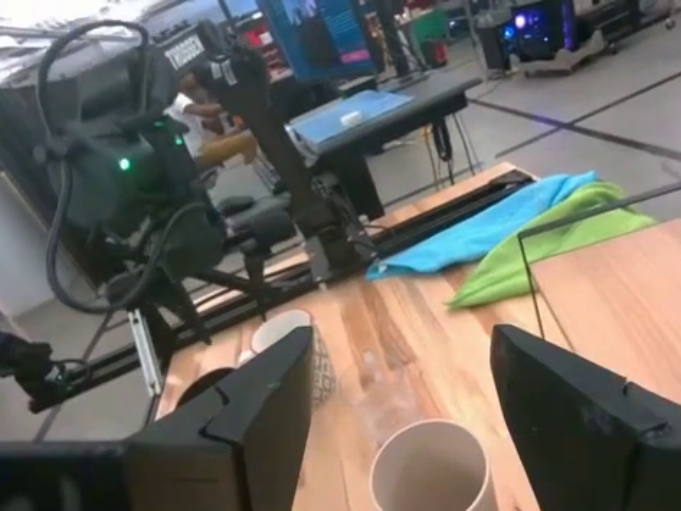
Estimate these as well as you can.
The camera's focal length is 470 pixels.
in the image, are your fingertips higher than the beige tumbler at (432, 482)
yes

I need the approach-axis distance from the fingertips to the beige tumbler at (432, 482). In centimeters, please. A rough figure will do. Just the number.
19

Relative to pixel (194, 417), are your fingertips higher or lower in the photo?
higher

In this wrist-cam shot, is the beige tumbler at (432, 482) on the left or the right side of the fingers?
right

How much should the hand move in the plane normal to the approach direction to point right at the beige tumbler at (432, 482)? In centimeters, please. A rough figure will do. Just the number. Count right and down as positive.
[5, 24]

